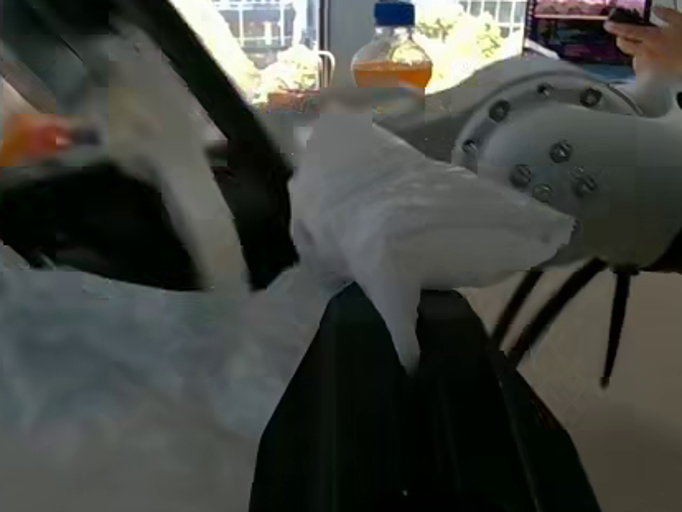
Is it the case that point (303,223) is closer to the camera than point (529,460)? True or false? False.
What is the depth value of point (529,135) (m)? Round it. Approx. 0.18 metres.
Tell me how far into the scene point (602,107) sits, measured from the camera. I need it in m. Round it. Approx. 0.18 metres.
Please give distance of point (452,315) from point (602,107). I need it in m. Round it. Approx. 0.13 metres.
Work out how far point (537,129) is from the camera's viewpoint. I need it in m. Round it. Approx. 0.18 metres.
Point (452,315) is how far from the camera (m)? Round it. Approx. 0.07 metres.
